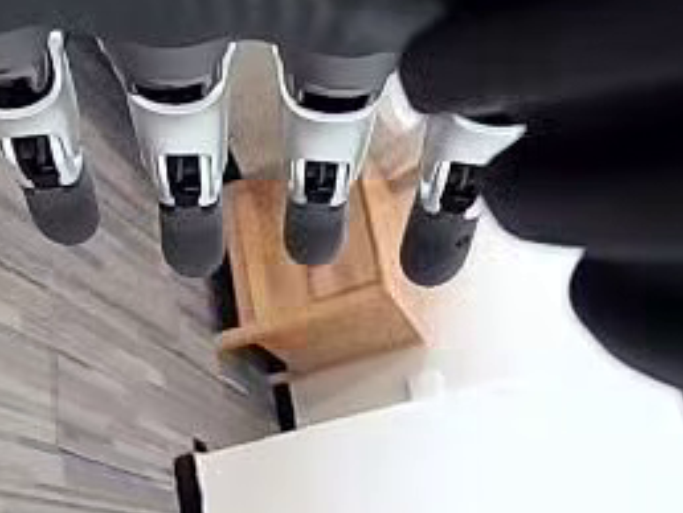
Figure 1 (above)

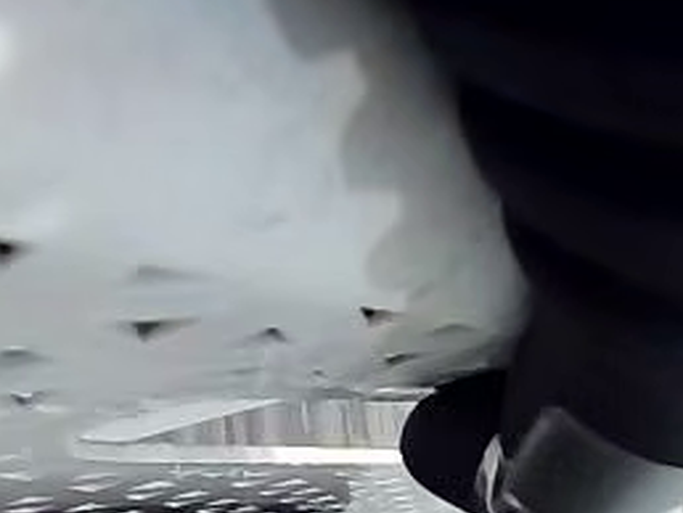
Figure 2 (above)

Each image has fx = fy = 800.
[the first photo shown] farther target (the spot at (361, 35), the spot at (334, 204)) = The spot at (334, 204)
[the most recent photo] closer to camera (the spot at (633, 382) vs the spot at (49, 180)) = The spot at (49, 180)
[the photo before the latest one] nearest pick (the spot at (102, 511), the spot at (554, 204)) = The spot at (554, 204)
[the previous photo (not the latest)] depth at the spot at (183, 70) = 0.130 metres
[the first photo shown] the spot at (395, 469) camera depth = 1.290 metres
